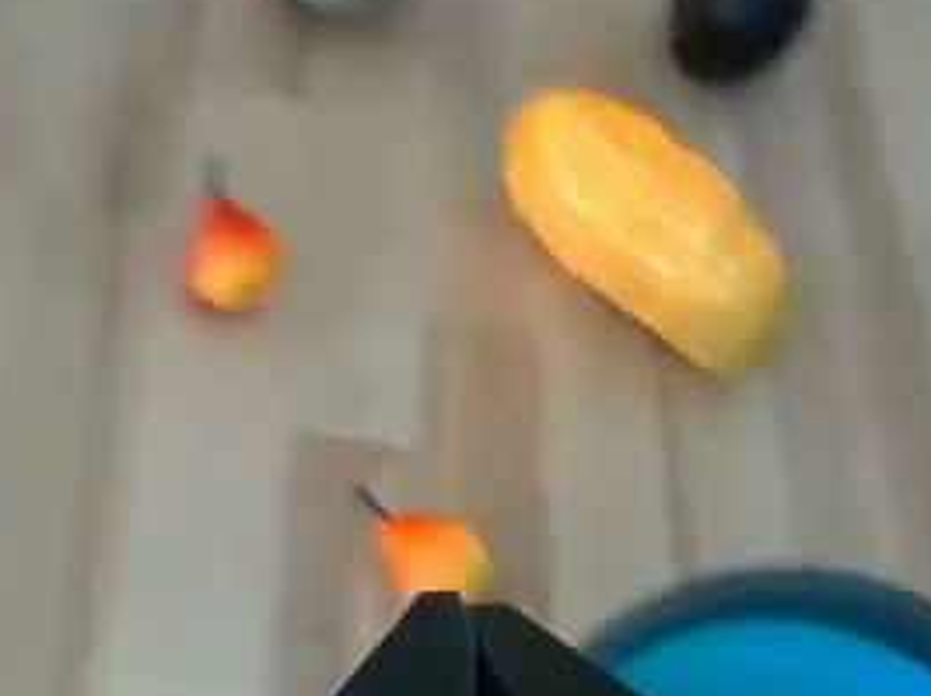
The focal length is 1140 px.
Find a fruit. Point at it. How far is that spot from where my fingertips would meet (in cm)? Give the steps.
Where the fingertips would meet: pixel (468, 646), depth ≈ 11.0 cm
Fruit: pixel (628, 208), depth ≈ 34.3 cm
Ahead = object depth - fingertip depth = 34.3 - 11.0 = 23.3 cm
Right of the fingertips ≈ 7.0 cm
Down from the fingertips ≈ -9.2 cm
Total distance = sqrt(ahead^2 + right^2 + down^2) = sqrt(23.3^2 + 7.0^2 + (-9.2)^2) = 26.0 cm
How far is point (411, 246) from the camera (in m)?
0.343
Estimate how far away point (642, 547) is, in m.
0.339
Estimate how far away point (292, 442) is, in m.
0.315
